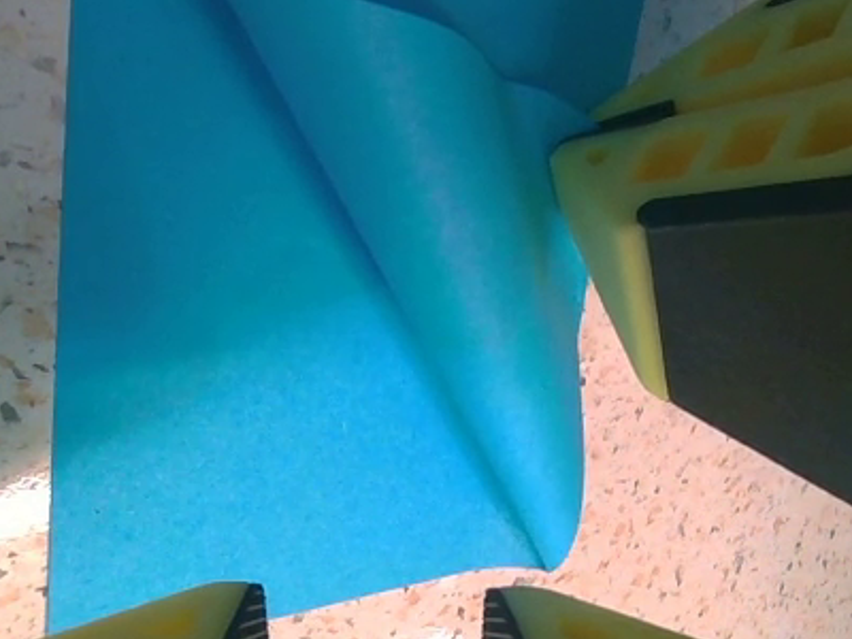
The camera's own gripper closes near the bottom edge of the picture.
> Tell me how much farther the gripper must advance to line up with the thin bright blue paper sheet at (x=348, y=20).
4.1 centimeters
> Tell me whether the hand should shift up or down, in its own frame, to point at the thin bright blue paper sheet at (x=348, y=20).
up
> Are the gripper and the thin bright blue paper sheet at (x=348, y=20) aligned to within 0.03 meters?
no
